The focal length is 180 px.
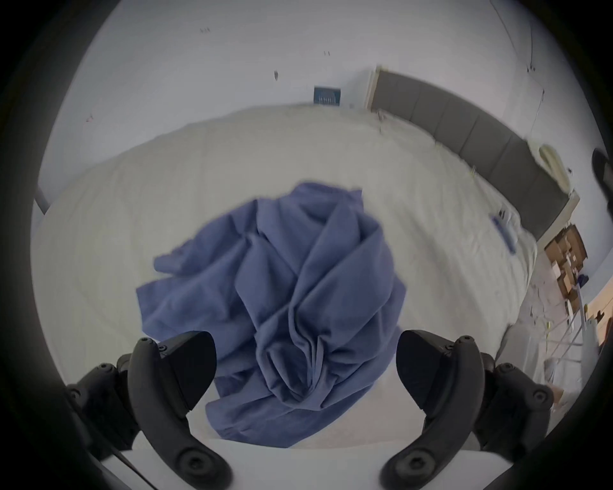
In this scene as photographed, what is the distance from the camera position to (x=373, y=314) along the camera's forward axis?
12.3 cm

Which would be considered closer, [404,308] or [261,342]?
[261,342]

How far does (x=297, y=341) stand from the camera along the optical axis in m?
0.119

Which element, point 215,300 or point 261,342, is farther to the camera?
point 215,300

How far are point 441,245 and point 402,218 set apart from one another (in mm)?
92

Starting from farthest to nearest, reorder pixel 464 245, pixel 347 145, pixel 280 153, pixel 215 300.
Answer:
pixel 347 145, pixel 280 153, pixel 464 245, pixel 215 300

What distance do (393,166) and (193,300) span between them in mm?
495

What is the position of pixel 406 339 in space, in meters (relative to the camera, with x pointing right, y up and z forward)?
(0.052, -0.049, 0.077)

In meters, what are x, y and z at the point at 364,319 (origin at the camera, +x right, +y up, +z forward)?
(0.042, -0.055, 0.122)

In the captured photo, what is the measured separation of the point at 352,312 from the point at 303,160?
33.9 cm

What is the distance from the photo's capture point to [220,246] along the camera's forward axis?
18.2 centimetres

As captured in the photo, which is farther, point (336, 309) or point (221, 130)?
point (221, 130)

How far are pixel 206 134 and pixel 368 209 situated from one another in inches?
22.09

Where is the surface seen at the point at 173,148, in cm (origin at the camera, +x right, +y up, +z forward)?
(-40.9, 29.8, 40.5)

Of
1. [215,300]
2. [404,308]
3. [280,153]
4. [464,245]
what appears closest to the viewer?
[215,300]

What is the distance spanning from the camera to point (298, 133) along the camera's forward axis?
47.3cm

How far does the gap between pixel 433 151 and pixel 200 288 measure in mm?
843

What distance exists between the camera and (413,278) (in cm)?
23.1

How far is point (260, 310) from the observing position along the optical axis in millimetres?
138

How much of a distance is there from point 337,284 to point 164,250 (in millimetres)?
234

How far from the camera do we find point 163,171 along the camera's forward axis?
0.321 m

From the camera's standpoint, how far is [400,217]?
0.299 m

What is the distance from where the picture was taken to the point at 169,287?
0.157 m
